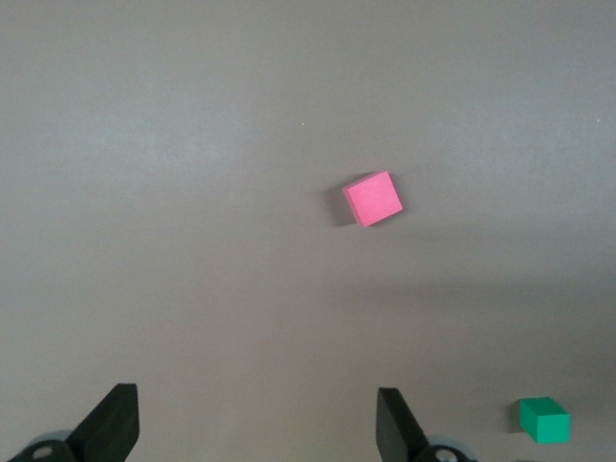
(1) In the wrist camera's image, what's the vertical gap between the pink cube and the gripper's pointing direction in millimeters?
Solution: 108mm up.
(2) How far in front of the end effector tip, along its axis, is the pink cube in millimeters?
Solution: 410mm.
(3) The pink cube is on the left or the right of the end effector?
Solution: Right.
